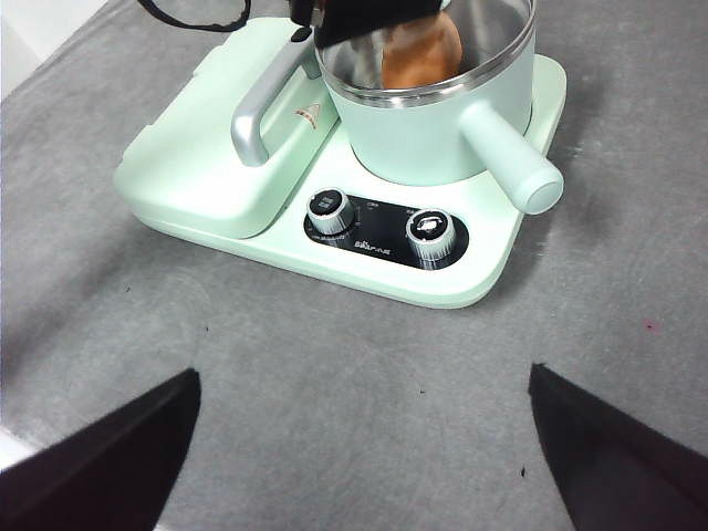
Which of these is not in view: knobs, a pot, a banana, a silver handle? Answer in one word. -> Banana
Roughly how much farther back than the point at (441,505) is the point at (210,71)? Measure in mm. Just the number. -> 191
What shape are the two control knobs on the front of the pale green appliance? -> Short round cylinders
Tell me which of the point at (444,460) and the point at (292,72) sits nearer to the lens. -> point at (444,460)
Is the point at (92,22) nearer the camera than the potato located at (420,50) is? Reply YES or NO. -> NO.
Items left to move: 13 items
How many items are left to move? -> 13 items
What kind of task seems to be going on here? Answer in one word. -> Cooking
